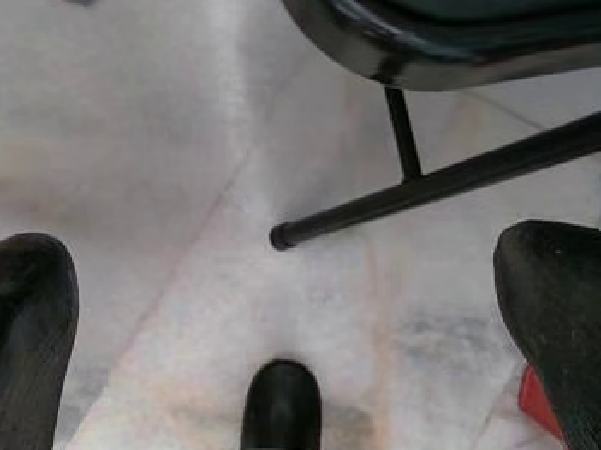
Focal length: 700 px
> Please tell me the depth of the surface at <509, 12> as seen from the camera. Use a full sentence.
The camera's distance to the surface at <509, 12> comes out to 26.0 cm.
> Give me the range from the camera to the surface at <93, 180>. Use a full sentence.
The z-distance from the camera to the surface at <93, 180> is 66.3 cm.
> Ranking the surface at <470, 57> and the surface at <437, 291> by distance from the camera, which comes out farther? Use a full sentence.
Of the surface at <470, 57> and the surface at <437, 291>, the one with the larger depth is the surface at <437, 291>.
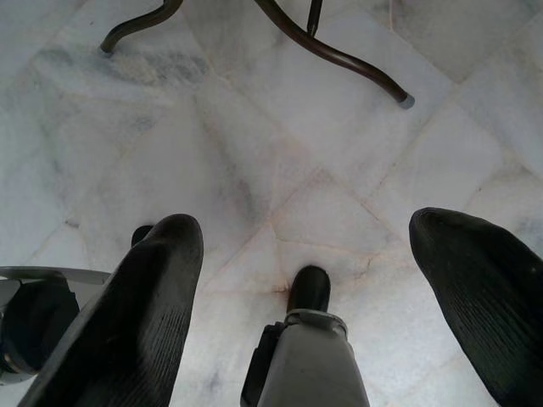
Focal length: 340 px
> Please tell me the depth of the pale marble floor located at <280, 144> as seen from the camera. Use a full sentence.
The camera's distance to the pale marble floor located at <280, 144> comes out to 67.4 cm.
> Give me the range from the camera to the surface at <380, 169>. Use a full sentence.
The z-distance from the camera to the surface at <380, 169> is 65.1 cm.
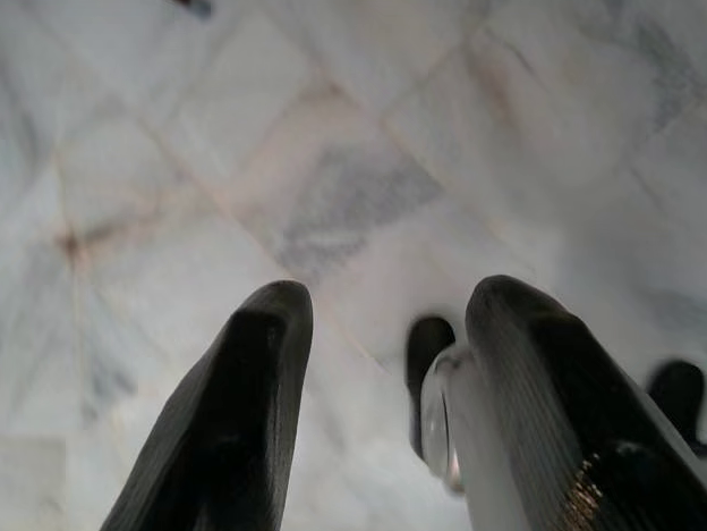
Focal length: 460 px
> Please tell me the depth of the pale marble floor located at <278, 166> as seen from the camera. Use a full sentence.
The camera's distance to the pale marble floor located at <278, 166> comes out to 69.9 cm.
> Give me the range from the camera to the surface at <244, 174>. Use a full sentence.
The z-distance from the camera to the surface at <244, 174> is 70.7 cm.
